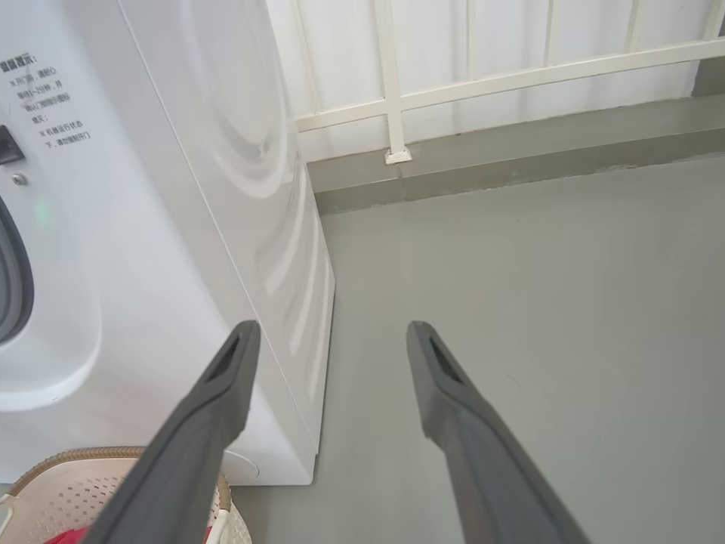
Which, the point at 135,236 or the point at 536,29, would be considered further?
the point at 536,29

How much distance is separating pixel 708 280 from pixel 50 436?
101.8 cm

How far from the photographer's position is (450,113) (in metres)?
1.23

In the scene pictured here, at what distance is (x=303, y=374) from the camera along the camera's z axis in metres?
0.47

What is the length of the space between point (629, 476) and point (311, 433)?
0.38 metres

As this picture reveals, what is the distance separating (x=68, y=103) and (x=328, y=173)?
103.1cm

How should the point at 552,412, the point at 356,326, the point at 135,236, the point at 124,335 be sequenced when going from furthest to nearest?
1. the point at 356,326
2. the point at 552,412
3. the point at 124,335
4. the point at 135,236

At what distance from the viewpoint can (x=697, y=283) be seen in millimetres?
672

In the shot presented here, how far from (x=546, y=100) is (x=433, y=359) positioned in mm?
1347

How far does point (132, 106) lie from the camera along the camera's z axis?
0.20m

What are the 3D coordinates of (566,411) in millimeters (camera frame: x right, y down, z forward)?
(275, 189, 515)

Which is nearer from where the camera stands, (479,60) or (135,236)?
(135,236)

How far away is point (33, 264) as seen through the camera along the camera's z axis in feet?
0.87

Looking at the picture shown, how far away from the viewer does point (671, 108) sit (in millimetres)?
1135

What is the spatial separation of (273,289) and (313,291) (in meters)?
0.20

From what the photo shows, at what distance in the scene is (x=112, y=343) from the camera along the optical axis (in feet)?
0.94

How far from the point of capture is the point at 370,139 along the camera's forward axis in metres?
1.23

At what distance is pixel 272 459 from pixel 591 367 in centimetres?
47.6

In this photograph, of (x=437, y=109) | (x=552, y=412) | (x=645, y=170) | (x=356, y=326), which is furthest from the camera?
(x=437, y=109)

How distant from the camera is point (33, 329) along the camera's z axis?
1.010 feet

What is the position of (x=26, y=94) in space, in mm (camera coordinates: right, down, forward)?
(-176, -94, 178)

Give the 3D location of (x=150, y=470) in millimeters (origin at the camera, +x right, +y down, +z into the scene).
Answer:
(-36, 34, 57)

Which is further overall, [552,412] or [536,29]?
[536,29]
